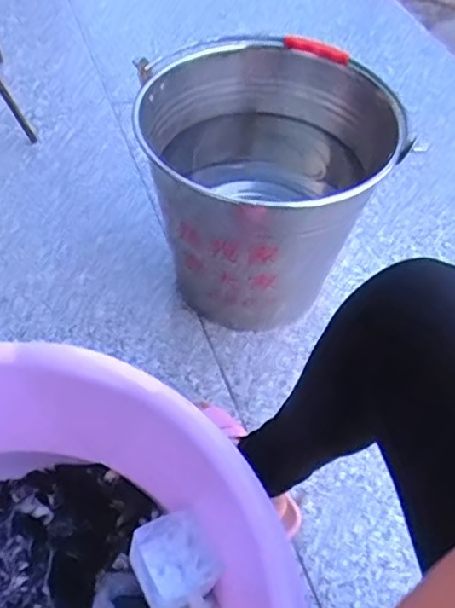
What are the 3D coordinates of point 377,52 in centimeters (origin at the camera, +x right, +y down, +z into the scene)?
(32.0, -53.5, 136.0)

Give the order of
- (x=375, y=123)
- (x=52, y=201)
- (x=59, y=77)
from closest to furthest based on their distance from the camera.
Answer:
(x=375, y=123)
(x=52, y=201)
(x=59, y=77)

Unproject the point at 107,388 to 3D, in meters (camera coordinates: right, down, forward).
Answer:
(-0.119, 0.084, 0.605)

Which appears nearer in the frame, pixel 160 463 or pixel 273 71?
pixel 160 463

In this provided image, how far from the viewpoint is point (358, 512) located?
749mm

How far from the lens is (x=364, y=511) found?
75.1cm

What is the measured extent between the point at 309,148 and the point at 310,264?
0.21 meters

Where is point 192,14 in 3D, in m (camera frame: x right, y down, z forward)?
(-0.079, -0.634, 1.391)

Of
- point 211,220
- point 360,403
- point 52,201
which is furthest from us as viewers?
point 52,201

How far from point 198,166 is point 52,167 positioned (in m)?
0.38

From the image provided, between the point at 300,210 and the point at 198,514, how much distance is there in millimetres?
341

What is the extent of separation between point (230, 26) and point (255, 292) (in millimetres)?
814

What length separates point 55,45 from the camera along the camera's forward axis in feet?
4.35

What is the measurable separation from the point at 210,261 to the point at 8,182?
0.48 m

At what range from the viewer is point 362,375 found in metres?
0.53

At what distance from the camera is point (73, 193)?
105.4 centimetres

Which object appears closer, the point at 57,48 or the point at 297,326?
the point at 297,326

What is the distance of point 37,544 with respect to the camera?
639mm

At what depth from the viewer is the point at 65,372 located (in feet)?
1.99

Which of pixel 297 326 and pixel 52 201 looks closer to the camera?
pixel 297 326

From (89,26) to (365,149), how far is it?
0.83 meters

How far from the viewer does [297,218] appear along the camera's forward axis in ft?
2.29

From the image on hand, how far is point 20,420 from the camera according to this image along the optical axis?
672mm
